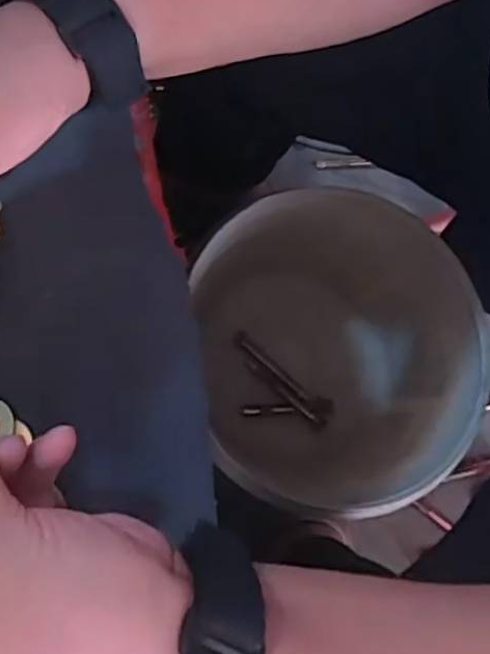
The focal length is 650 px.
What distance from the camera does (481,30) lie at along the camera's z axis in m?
0.406

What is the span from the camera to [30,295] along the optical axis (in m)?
0.313

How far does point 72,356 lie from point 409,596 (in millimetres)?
165

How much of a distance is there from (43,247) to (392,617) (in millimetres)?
211

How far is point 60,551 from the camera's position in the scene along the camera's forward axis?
0.219 metres

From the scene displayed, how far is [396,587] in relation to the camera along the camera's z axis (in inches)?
11.18

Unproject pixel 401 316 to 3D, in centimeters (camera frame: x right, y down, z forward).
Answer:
(16.0, -2.5, 72.0)

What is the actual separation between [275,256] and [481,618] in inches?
20.92

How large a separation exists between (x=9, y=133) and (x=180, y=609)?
0.162 metres

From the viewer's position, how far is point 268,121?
1.524 ft

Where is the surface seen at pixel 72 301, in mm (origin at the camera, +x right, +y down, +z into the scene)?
(-86, -16, 317)

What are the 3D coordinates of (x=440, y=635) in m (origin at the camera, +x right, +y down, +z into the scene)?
(0.064, 0.098, 0.265)

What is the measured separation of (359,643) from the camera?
9.98 inches

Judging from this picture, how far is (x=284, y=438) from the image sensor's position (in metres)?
0.785

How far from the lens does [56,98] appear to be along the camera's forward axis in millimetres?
222

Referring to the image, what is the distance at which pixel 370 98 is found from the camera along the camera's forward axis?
17.78 inches

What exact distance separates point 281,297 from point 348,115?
366 mm
